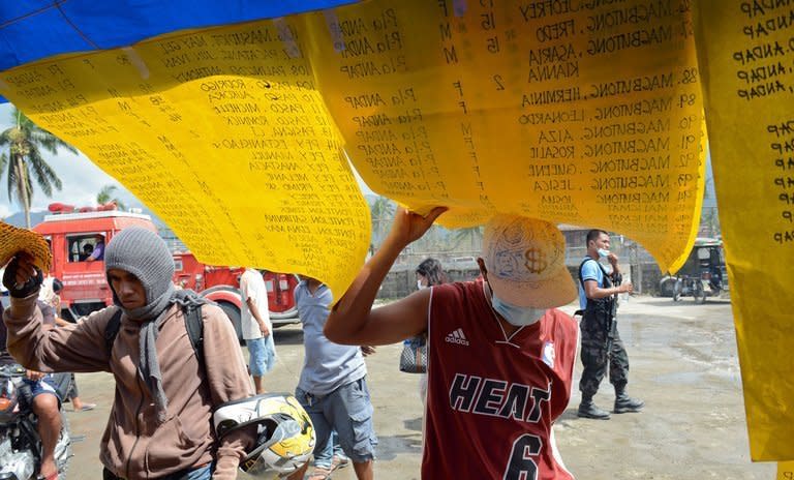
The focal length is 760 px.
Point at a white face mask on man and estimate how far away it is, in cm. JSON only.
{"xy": [516, 311], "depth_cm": 227.0}
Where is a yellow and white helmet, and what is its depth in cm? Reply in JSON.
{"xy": [270, 431], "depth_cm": 255.8}
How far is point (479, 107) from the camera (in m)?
1.60
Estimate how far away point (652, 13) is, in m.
1.43
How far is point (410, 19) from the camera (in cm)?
155.2
